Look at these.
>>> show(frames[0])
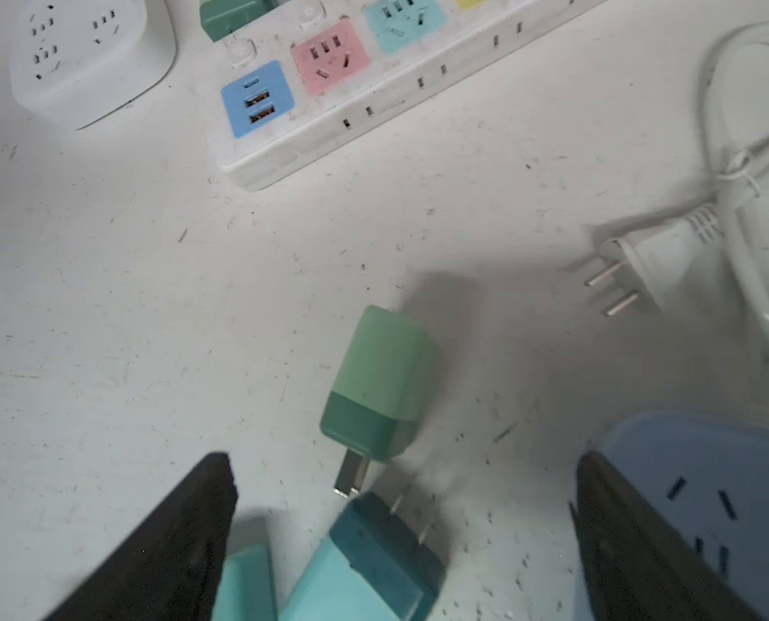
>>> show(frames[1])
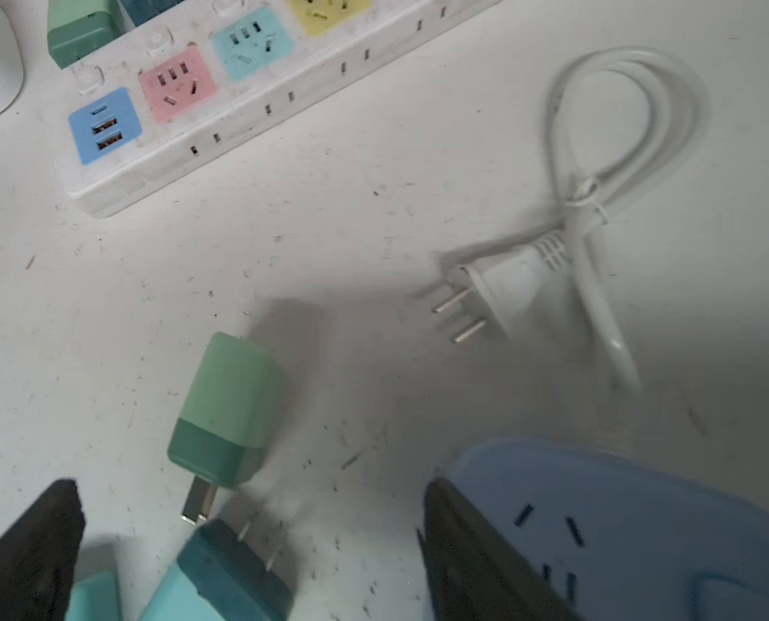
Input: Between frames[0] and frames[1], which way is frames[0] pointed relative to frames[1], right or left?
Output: Left
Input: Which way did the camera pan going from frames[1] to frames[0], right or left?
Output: Left
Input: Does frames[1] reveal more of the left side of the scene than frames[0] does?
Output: No
